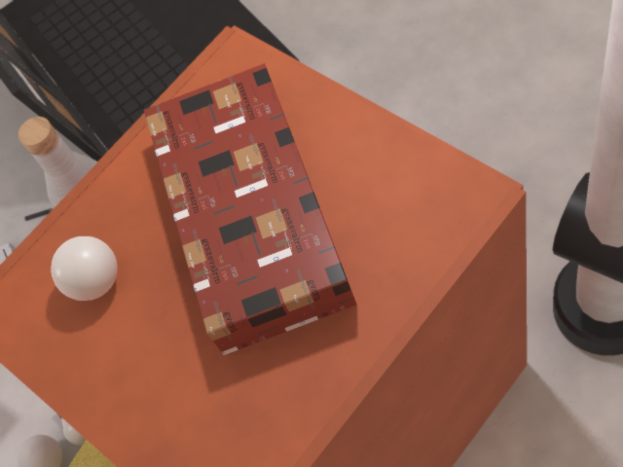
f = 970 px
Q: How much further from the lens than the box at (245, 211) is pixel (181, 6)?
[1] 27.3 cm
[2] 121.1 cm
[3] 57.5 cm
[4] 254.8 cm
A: [3] 57.5 cm
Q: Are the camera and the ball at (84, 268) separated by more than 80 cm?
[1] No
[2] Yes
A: [1] No
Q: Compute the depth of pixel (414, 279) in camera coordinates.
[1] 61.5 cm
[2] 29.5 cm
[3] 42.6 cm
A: [1] 61.5 cm
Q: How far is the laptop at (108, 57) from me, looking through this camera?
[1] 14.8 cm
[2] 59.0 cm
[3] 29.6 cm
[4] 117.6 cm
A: [4] 117.6 cm
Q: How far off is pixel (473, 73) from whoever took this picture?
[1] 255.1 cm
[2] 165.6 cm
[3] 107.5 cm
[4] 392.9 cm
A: [3] 107.5 cm
